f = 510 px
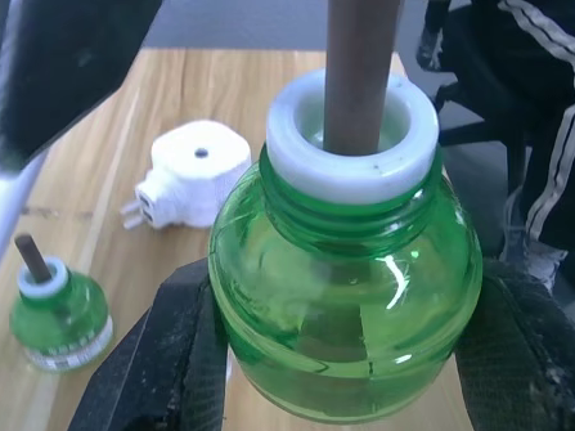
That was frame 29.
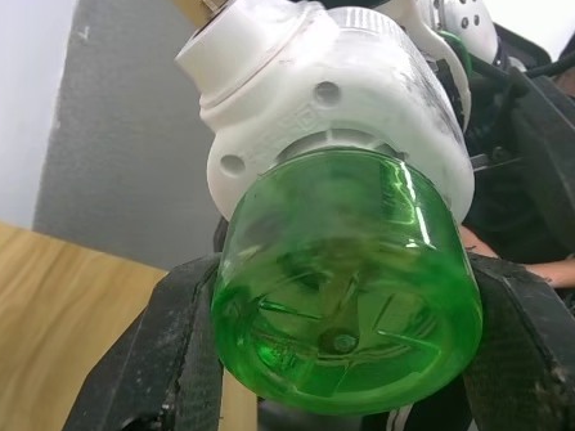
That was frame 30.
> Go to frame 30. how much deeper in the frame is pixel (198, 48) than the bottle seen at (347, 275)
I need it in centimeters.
Around 2.8 centimetres
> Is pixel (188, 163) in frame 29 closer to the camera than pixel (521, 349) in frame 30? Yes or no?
No
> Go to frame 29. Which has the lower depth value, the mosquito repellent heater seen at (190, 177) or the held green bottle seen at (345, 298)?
The held green bottle
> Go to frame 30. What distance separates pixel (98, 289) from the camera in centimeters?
Around 46.0 centimetres
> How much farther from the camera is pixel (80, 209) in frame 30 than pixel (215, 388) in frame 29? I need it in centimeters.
65.6 centimetres
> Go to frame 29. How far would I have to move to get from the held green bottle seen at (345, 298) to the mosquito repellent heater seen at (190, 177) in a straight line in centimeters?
Around 23.6 centimetres
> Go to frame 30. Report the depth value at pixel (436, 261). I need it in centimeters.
Around 7.2 centimetres
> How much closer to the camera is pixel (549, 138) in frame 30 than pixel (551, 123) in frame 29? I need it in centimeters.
65.0 centimetres
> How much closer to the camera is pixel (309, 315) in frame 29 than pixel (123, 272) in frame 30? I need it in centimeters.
43.0 centimetres
